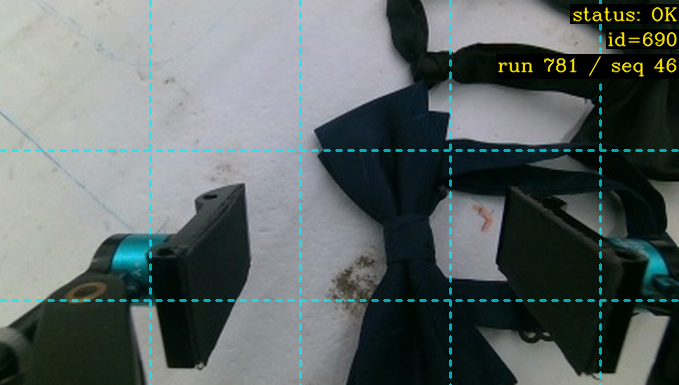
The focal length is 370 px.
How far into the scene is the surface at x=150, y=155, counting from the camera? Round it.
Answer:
6 inches
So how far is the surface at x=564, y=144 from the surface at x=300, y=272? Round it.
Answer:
4 inches
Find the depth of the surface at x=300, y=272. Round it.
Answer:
6 inches
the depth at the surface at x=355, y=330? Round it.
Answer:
5 inches
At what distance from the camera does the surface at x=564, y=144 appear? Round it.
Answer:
5 inches
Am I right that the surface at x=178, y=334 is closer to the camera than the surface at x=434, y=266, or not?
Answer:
Yep
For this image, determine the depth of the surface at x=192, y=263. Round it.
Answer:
3 inches
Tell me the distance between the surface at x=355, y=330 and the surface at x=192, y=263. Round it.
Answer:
3 inches
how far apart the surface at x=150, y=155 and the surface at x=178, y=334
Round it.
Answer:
4 inches
